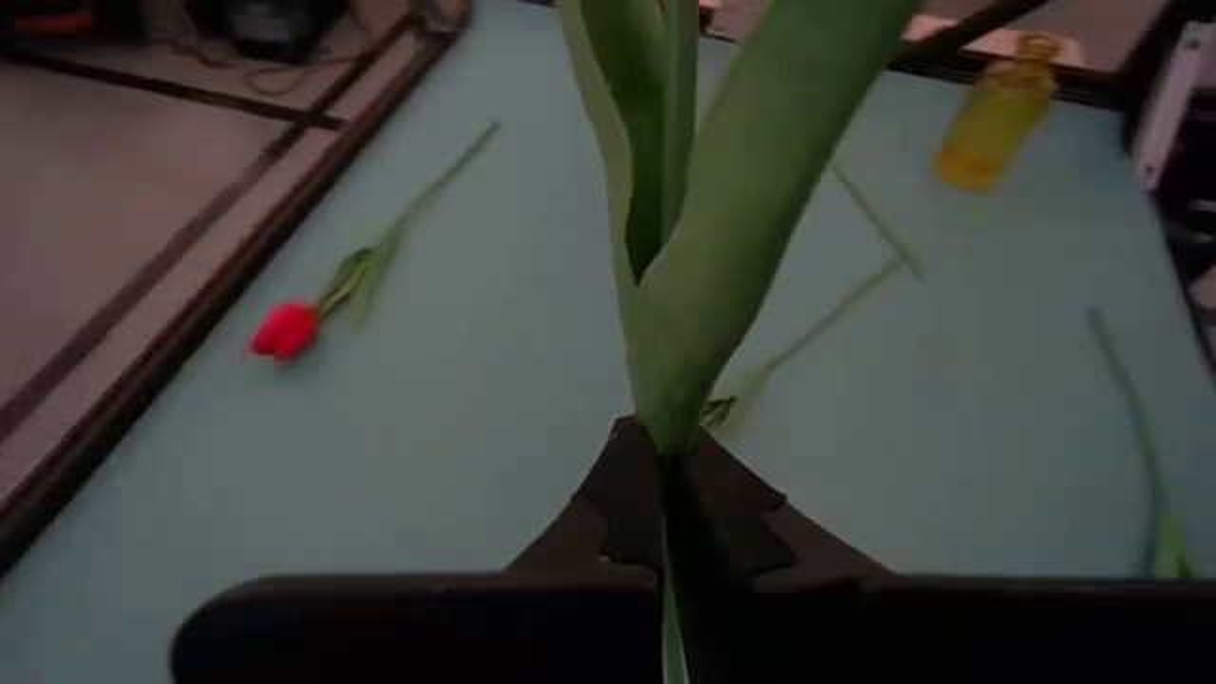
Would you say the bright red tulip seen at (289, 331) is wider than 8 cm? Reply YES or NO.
NO
